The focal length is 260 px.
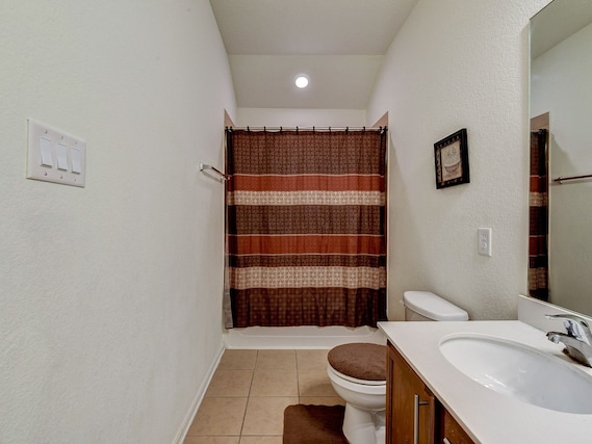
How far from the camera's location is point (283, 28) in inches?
81.4

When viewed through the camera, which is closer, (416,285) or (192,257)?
(192,257)

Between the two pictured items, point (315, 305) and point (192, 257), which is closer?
point (192, 257)

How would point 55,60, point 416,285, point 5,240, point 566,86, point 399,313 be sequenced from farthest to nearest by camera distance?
point 399,313, point 416,285, point 566,86, point 55,60, point 5,240

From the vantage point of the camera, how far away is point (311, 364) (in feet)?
6.82

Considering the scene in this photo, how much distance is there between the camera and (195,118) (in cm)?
154

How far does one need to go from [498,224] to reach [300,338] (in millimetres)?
1790

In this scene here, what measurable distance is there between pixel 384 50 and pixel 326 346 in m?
2.67

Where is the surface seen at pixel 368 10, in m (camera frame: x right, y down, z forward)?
(0.52, -1.51, 1.89)

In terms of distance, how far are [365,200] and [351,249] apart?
45 centimetres

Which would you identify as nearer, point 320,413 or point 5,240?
point 5,240

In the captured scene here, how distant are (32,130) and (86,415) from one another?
2.38 feet

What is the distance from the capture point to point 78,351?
667 millimetres

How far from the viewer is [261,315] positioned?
2.31m

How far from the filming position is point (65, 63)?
62 centimetres

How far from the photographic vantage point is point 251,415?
1.54 metres

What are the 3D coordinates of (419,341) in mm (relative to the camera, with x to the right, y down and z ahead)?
(408, 395, 874)

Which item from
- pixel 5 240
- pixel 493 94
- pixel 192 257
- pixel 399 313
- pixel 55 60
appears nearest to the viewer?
pixel 5 240

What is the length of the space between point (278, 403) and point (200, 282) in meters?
0.90

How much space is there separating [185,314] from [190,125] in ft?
3.44

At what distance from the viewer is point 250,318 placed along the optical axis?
2303mm

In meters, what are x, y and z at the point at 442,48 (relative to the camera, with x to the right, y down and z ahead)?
(0.82, -0.97, 1.48)

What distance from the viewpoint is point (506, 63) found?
108 centimetres
